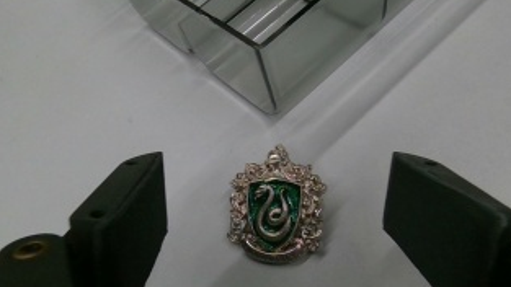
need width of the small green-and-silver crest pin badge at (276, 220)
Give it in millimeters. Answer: 32 millimeters
